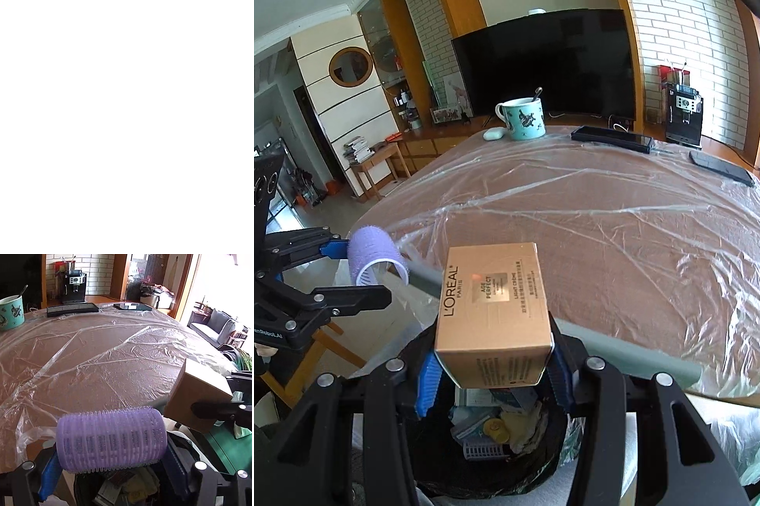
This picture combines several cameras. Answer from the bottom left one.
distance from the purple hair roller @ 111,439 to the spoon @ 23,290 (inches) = 16.8
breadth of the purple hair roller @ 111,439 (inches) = 1.5
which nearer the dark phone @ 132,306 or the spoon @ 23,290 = spoon
